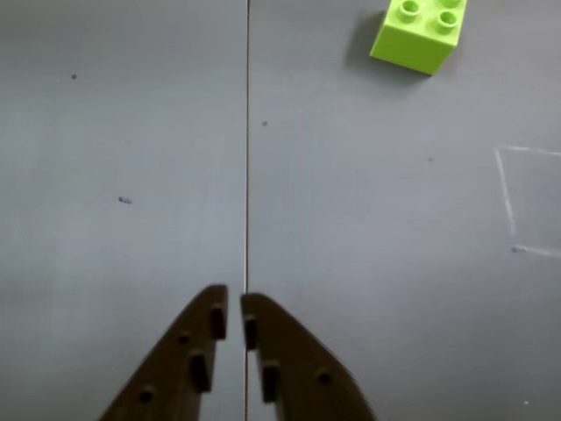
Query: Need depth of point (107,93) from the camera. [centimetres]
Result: 34.4
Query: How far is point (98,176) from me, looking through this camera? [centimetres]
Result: 33.2
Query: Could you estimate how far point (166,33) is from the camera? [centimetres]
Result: 35.6
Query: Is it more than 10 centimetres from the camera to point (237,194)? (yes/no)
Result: Yes
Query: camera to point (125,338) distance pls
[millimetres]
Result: 312
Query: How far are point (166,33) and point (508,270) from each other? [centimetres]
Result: 18.9
